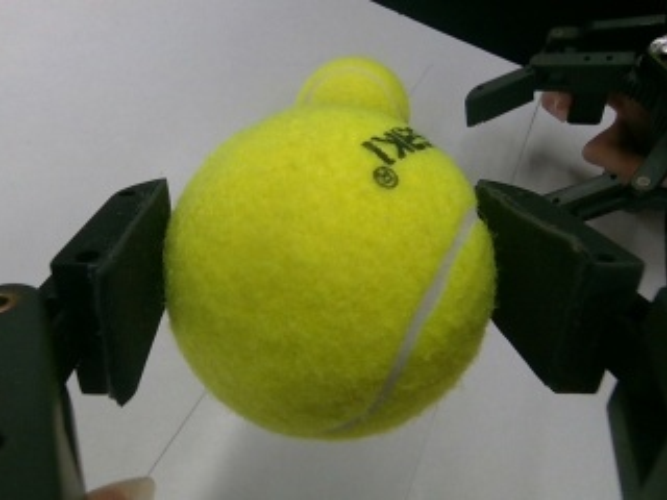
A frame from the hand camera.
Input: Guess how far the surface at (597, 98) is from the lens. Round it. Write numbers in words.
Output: Twenty-eight centimetres
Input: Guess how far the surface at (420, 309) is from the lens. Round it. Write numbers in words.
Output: Eight centimetres
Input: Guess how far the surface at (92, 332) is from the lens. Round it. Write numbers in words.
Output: Seven centimetres
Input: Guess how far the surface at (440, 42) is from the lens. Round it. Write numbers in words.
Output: Forty-three centimetres
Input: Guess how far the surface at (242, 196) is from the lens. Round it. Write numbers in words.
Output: Eight centimetres
